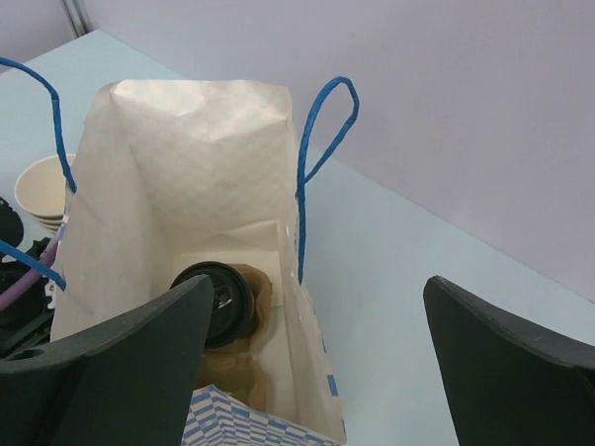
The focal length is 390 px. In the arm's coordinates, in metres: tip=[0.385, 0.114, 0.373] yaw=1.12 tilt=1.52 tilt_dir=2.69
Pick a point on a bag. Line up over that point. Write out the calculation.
Bag: at (198, 148)
Spot straight below the gripper: (274, 431)
Error right in the image ~ -0.096 m
Error up in the image ~ 0.207 m
Image right, in the arm's axes = (cos(yaw), sin(yaw)) = (cos(1.12), sin(1.12)) = (0.436, 0.900)
Image up, in the arm's axes = (-sin(yaw), cos(yaw)) = (-0.900, 0.436)
Move = error right * image right + error up * image up = -0.096 * (0.436, 0.900) + 0.207 * (-0.900, 0.436) = (-0.228, 0.004) m
Goal = tip + move = (0.385, 0.114) + (-0.228, 0.004) = (0.157, 0.118) m
Distance to move = sqrt((-0.228)**2 + 0.004**2) = 0.228 m
Lined up already (within 0.02 m)? 0.228 >= 0.02, so no
